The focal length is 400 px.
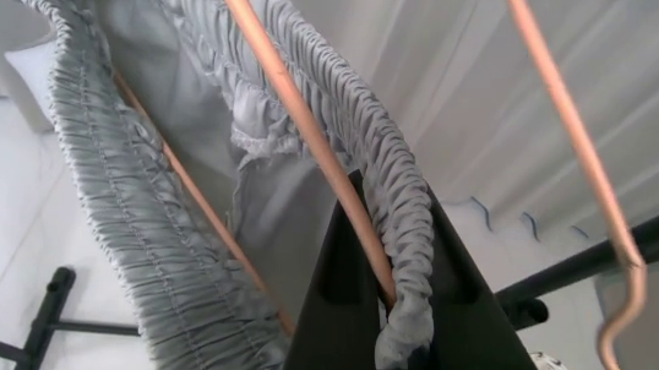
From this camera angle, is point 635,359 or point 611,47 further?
point 635,359

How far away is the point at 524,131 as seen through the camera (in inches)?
40.71

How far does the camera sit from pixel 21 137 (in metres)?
1.158

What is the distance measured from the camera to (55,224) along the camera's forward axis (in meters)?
1.061

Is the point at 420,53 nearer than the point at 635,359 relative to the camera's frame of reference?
Yes

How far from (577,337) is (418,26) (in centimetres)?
112.3

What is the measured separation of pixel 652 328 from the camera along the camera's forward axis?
3.781 ft

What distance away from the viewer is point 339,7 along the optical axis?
813 millimetres

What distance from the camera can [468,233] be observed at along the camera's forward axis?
4.394 feet

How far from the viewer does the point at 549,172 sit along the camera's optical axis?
1099mm

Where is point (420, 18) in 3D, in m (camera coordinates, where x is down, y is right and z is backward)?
(-0.334, 0.183, -0.794)

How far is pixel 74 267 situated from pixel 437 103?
986mm

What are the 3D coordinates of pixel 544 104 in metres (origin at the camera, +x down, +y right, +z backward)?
(-0.196, 0.523, -0.942)

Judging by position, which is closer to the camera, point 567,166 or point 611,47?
point 611,47

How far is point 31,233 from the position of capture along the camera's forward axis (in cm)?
103.7

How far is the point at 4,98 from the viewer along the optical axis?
120.6 cm

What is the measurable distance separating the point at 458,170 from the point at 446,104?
31.7cm

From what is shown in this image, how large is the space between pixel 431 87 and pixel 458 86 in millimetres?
61

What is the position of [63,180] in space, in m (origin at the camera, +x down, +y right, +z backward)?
(-0.012, -0.735, -1.124)

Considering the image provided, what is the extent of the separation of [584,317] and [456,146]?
773 mm

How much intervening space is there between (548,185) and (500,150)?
0.618 feet
